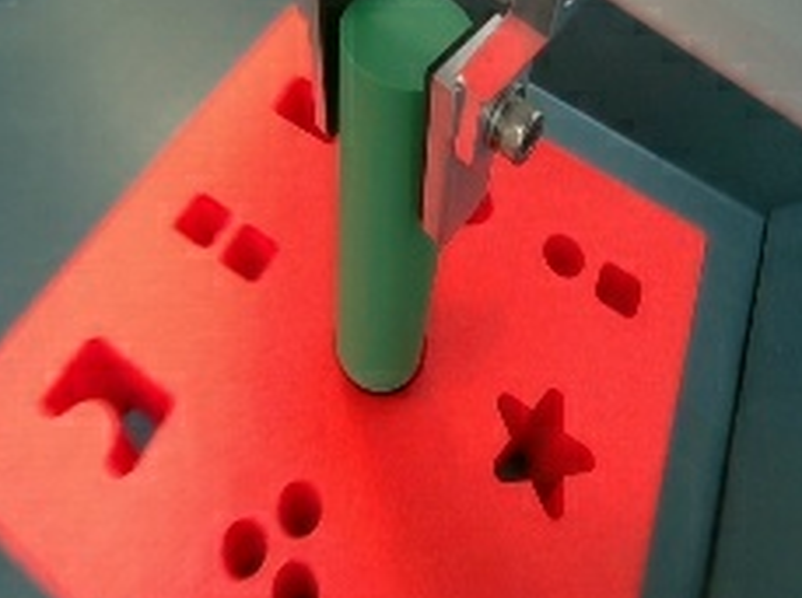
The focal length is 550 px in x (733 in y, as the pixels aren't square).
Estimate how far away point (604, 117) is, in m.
0.346
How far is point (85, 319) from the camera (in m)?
0.211
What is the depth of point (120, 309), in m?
0.214
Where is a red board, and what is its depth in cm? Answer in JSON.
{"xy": [285, 529], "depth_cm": 19.0}
